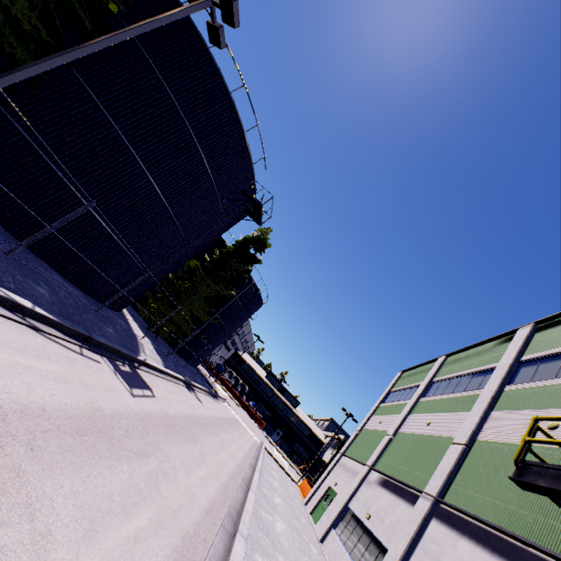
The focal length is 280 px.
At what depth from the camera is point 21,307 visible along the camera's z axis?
6.85 metres

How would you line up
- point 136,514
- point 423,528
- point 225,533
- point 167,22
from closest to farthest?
point 136,514 < point 225,533 < point 167,22 < point 423,528

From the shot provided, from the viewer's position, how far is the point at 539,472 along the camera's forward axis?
14.9 ft

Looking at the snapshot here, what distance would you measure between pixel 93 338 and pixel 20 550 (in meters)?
7.65

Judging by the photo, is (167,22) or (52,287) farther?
(52,287)

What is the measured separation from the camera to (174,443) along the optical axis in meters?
9.23

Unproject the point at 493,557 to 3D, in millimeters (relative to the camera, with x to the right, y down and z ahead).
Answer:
(5808, 7549, 7633)

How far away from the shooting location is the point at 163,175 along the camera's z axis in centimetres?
1445

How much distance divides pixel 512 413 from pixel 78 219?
2016 centimetres

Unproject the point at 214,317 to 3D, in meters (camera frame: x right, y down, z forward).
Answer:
(-6.61, 3.72, 28.02)

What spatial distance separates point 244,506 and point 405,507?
775 cm

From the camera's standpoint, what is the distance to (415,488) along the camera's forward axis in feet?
40.3

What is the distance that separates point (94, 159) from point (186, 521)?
13782 mm

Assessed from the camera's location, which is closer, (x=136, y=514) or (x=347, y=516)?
(x=136, y=514)

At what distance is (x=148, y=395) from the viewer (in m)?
10.9

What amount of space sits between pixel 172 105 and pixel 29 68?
291 inches

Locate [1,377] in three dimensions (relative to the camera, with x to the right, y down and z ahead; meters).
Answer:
(-4.68, 1.63, 4.71)

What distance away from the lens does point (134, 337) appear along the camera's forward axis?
683 inches

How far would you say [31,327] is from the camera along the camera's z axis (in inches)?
274

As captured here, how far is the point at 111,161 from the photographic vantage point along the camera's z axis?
1280cm

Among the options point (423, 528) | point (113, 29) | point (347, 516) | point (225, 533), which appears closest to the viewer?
point (225, 533)

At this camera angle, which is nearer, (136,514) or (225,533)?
(136,514)

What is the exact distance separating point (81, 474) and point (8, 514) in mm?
1531
